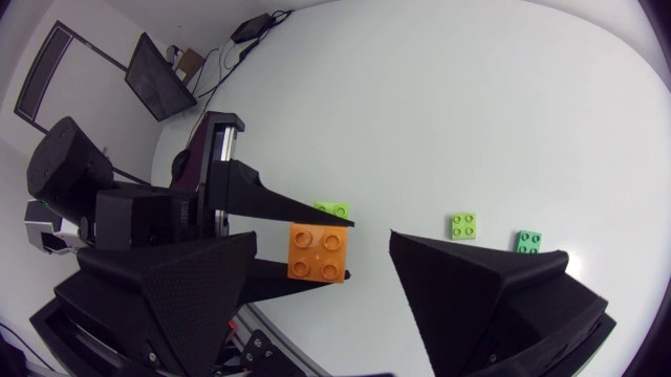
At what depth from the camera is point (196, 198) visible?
5.13 inches

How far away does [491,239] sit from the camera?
241 mm

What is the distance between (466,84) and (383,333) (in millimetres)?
405

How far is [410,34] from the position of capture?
1.435 feet

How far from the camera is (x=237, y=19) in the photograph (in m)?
1.043

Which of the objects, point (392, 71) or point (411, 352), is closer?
point (411, 352)

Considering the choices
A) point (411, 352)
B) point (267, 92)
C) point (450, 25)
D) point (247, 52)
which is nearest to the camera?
point (411, 352)

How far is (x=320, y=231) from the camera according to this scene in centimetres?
12.7

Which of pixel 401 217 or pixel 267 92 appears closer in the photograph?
pixel 401 217

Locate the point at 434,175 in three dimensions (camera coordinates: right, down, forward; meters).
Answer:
(0.152, -0.001, 0.313)

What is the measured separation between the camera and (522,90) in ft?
0.885

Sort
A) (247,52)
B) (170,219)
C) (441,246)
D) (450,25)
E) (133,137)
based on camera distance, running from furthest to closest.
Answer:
(133,137) > (247,52) > (450,25) > (170,219) > (441,246)

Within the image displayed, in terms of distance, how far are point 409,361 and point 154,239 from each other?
0.318 metres

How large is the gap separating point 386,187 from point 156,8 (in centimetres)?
197.8

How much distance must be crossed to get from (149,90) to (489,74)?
129.3 cm

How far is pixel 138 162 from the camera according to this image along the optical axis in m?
1.800

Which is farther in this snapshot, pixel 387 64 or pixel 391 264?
pixel 387 64

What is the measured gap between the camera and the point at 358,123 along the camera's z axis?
16.54 inches

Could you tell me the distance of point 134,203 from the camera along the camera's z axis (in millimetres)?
79

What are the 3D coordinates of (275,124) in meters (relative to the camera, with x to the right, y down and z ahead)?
(-0.123, -0.125, 0.553)

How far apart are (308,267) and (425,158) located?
27.0 centimetres

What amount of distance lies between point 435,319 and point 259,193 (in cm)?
10.6

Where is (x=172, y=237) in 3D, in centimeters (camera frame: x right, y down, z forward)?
(-9.0, 3.6, 11.6)
